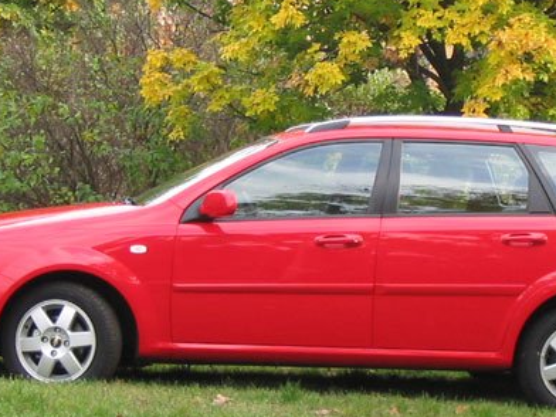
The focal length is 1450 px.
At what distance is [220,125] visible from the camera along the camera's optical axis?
16.1 meters

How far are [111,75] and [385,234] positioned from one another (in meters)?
8.40

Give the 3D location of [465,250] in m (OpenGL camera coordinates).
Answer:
(1.07, -0.24, -8.29)

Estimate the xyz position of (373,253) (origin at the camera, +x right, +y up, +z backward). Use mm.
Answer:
(547, -255, -8285)

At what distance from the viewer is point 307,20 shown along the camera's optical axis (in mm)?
14128

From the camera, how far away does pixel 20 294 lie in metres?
8.34

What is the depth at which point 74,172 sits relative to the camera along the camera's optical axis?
52.9 ft

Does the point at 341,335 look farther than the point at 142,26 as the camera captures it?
No

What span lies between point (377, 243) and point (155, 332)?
1369mm

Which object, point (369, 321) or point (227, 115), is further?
point (227, 115)

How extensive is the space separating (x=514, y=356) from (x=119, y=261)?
2.32 metres

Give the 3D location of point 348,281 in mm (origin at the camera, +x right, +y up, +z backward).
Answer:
(400, -416, -8281)

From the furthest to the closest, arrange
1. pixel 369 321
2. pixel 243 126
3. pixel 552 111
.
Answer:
pixel 243 126 > pixel 552 111 > pixel 369 321

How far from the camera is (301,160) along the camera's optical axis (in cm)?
856

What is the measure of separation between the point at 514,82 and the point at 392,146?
4.86 meters

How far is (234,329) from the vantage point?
832 centimetres

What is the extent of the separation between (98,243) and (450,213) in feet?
6.68

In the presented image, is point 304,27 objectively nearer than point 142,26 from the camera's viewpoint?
Yes

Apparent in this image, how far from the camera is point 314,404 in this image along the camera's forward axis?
776 cm

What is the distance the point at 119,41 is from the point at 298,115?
3368mm

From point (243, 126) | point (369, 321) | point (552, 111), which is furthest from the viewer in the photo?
point (243, 126)

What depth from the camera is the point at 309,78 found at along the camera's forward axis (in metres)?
13.6

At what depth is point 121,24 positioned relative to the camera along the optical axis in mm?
17119
